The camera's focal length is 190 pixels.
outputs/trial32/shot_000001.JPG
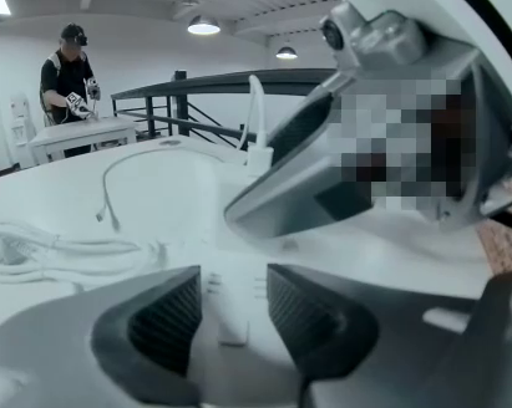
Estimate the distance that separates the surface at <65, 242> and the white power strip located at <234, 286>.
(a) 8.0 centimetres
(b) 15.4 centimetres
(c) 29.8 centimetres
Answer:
(b) 15.4 centimetres
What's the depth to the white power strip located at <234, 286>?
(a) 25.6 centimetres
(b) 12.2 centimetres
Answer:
(b) 12.2 centimetres
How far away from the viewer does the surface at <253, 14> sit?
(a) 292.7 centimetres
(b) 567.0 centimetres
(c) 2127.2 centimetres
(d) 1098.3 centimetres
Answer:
(a) 292.7 centimetres
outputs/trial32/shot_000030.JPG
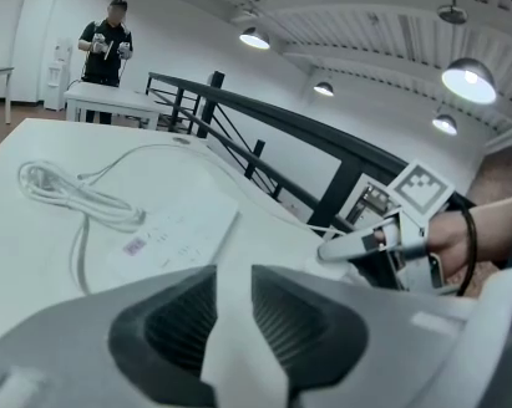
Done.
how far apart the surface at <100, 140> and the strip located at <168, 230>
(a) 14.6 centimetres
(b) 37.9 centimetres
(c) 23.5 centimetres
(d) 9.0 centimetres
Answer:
(b) 37.9 centimetres
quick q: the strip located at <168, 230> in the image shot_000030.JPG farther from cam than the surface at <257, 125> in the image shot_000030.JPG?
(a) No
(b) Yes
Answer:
(a) No
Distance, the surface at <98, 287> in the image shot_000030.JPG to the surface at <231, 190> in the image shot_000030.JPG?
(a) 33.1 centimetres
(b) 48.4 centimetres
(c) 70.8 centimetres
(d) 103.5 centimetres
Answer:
(a) 33.1 centimetres
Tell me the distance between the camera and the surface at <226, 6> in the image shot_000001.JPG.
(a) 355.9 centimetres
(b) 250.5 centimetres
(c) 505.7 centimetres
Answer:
(b) 250.5 centimetres
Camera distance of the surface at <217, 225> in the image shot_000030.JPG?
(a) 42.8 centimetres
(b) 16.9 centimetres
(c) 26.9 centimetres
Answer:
(c) 26.9 centimetres
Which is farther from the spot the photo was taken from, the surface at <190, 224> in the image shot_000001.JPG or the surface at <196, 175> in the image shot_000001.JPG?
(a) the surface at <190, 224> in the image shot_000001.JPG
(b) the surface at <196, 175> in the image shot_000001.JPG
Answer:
(b) the surface at <196, 175> in the image shot_000001.JPG
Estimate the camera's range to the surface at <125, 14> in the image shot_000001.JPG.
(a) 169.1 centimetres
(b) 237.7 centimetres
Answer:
(a) 169.1 centimetres
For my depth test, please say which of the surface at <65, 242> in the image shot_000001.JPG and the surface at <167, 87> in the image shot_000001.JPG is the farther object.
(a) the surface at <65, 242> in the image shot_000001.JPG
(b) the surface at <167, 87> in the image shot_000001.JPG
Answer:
(b) the surface at <167, 87> in the image shot_000001.JPG
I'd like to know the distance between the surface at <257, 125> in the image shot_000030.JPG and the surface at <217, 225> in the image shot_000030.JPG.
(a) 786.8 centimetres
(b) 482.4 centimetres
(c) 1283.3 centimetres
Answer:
(b) 482.4 centimetres
